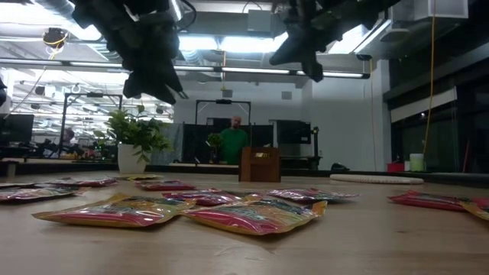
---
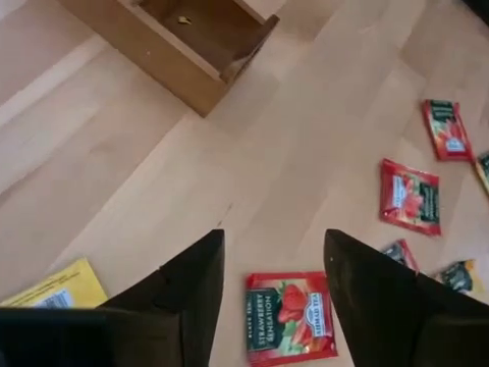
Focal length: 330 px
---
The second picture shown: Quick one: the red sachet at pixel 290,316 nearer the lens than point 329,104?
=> Yes
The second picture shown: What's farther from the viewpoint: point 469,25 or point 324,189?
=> point 469,25
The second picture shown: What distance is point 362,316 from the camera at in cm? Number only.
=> 8.1
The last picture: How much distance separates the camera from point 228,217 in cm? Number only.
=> 25.7
